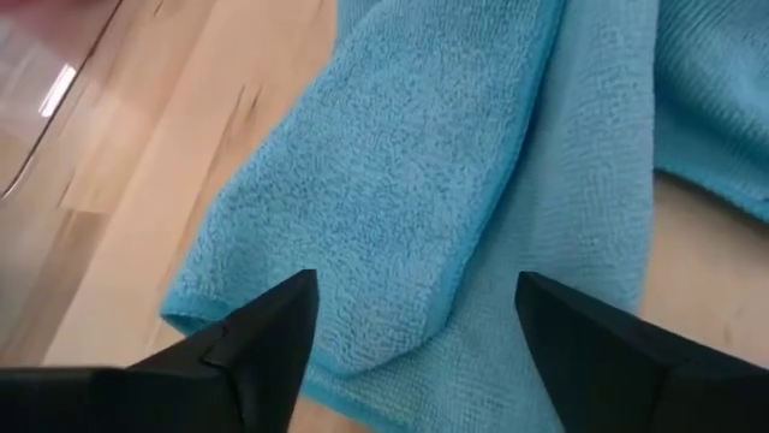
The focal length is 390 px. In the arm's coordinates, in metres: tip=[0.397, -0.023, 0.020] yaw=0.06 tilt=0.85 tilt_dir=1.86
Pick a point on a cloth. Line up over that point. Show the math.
Cloth: at (447, 379)
Going straight down, the gripper lands at: (434, 307)
Gap right in the picture ≈ 0.003 m
Gap up in the picture ≈ -0.022 m
Picture right, in the arm's axes = (cos(yaw), sin(yaw)) = (cos(0.06), sin(0.06)) = (0.998, 0.060)
Picture up, in the arm's axes = (-sin(yaw), cos(yaw)) = (-0.060, 0.998)
Move = gap right · picture right + gap up · picture up = 0.003 · (0.998, 0.060) + (-0.022) · (-0.060, 0.998) = (0.004, -0.022) m
Goal = tip + move = (0.397, -0.023) + (0.004, -0.022) = (0.401, -0.045) m
Length of the move = √(0.004² + (-0.022)²) = 0.022 m
Lined up before moving (within 0.02 m)? 0.022 ≥ 0.02, so no
